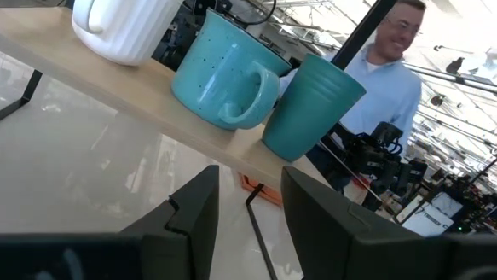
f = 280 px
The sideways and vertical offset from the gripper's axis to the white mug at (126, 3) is 4 in to the left and 3 in up.
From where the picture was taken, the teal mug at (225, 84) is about 11 in away.
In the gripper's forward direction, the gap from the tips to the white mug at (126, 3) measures 7 in.
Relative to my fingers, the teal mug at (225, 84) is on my left.
